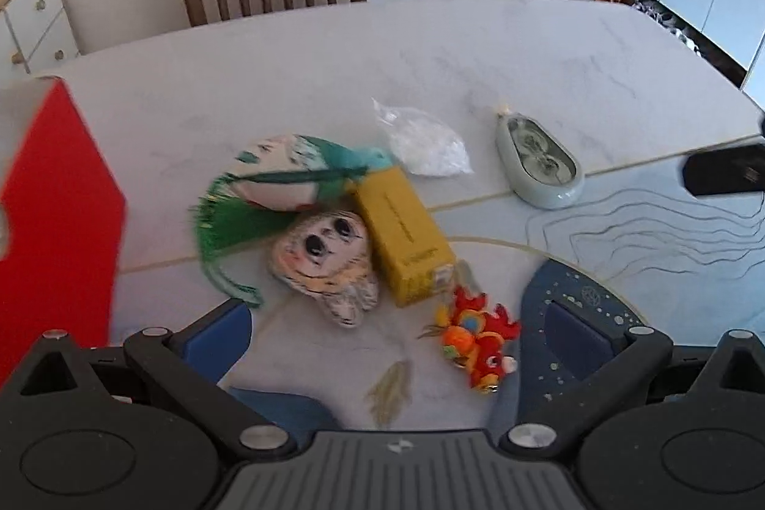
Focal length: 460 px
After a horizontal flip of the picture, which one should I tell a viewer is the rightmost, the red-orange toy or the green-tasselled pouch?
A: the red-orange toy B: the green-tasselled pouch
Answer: B: the green-tasselled pouch
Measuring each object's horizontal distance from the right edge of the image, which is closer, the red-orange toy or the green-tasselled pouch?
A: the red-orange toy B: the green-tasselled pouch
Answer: A: the red-orange toy
